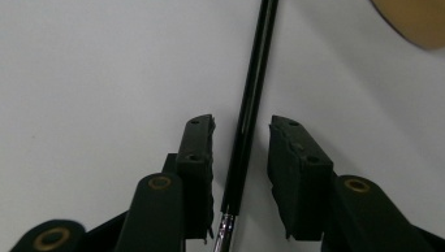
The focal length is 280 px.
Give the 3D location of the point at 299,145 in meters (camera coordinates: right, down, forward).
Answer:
(0.021, 0.005, 0.078)

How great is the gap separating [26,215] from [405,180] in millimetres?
154

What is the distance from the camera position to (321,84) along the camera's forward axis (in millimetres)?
118

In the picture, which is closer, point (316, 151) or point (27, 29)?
point (316, 151)

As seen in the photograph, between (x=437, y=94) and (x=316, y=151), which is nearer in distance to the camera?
(x=316, y=151)

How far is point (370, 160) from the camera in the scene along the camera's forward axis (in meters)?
0.113

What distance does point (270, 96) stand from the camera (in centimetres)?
11.8

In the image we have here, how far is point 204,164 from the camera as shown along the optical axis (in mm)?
73

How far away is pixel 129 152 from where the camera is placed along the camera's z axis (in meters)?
0.118

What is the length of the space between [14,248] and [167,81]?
0.082 metres

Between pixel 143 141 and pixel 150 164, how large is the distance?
1.0 cm

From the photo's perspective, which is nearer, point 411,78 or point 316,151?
point 316,151

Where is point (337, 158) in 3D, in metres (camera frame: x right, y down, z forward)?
(0.045, 0.013, 0.113)

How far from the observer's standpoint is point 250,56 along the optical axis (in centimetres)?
12.0

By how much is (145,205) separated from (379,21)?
0.119 meters

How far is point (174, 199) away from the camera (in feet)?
0.208

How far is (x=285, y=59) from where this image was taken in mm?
120

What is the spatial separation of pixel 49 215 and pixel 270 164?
0.094 m

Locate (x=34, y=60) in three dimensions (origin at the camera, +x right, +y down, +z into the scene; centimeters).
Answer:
(-8.7, -3.0, 12.6)

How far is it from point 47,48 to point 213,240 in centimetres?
11.3

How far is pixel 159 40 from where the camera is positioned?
12.4 centimetres
